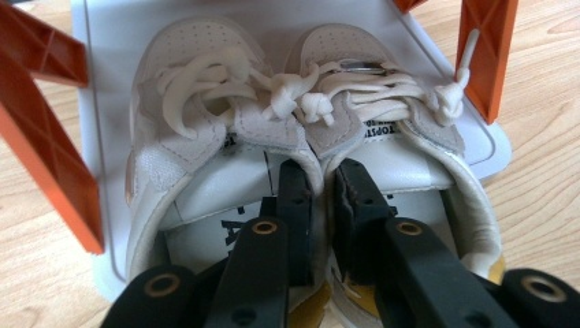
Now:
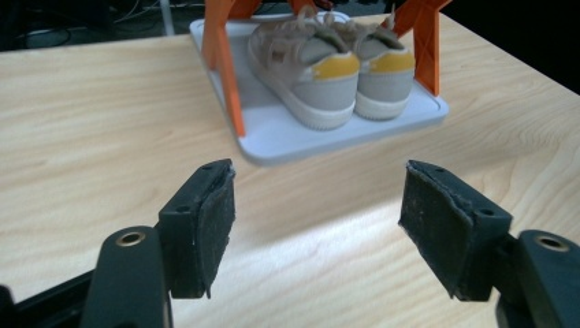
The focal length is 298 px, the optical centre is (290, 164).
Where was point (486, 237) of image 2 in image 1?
on the gripper
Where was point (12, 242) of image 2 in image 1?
out of view
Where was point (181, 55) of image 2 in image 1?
hidden
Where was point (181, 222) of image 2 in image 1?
on the gripper
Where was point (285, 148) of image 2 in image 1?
hidden
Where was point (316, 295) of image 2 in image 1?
out of view
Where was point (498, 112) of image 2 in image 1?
out of view
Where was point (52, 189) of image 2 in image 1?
out of view
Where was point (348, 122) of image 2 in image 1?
hidden
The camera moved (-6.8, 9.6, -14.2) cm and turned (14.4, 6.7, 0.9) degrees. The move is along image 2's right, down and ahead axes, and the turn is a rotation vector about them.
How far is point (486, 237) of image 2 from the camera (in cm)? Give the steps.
Match in image 1: it moves with the camera, so can't triangulate
Estimated depth ≈ 6.9 cm
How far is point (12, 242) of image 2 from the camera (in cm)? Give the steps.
Match in image 1: out of view, so can't triangulate
Estimated depth ≈ 19.4 cm
